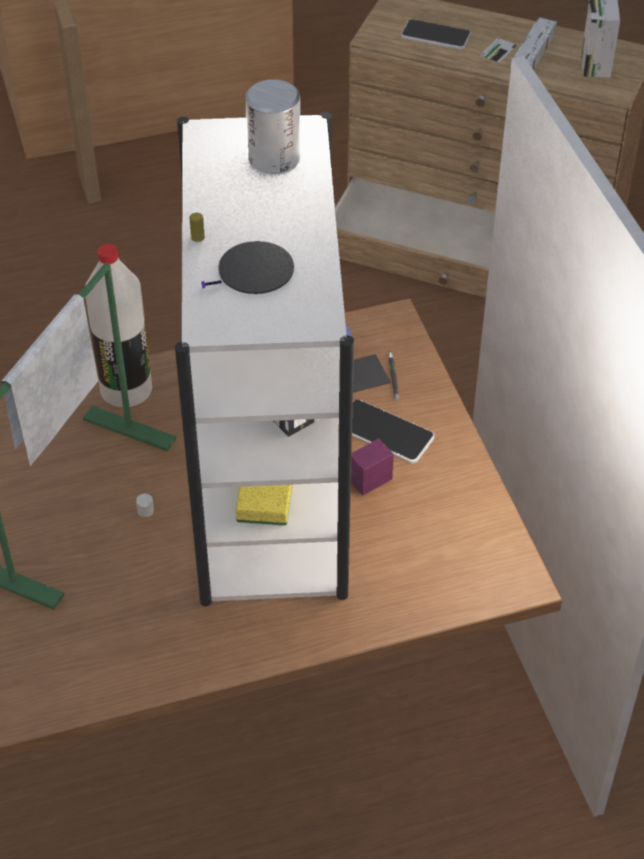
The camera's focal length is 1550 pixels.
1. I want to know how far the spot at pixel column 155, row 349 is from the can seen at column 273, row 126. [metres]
1.70 m
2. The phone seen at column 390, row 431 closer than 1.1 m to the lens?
No
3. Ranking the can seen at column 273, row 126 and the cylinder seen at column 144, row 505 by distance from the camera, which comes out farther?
The cylinder
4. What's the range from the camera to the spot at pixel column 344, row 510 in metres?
2.18 m
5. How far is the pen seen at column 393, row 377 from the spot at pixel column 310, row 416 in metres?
0.62 m
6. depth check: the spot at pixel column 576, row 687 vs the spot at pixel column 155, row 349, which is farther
The spot at pixel column 155, row 349
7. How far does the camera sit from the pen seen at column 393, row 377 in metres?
2.64 m
